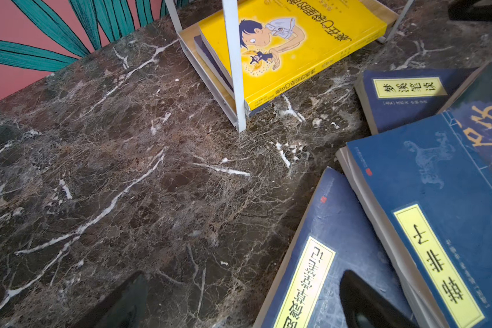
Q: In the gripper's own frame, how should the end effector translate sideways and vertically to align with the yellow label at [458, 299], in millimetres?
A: right by 183 / down by 78
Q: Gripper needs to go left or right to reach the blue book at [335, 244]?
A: right
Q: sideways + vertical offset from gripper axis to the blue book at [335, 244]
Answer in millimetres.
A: right by 101 / down by 72
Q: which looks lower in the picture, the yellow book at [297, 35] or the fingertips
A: The fingertips
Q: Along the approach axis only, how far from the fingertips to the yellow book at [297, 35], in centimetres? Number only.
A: 24.6
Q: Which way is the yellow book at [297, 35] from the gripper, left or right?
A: right
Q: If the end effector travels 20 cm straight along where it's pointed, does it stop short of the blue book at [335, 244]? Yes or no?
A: No
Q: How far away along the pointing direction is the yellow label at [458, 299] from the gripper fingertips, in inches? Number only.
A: 1.5
